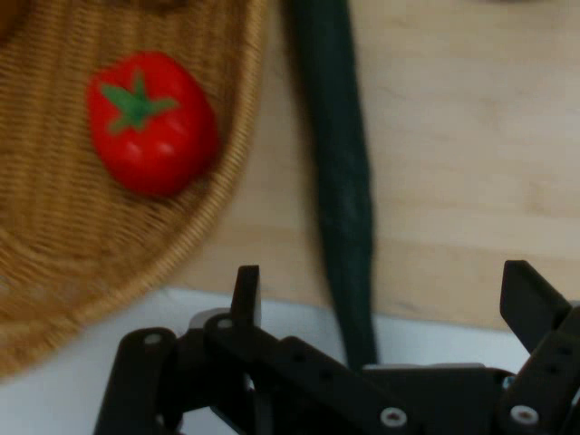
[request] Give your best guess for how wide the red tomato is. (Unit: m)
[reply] 0.069
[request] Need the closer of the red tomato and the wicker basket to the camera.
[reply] red tomato
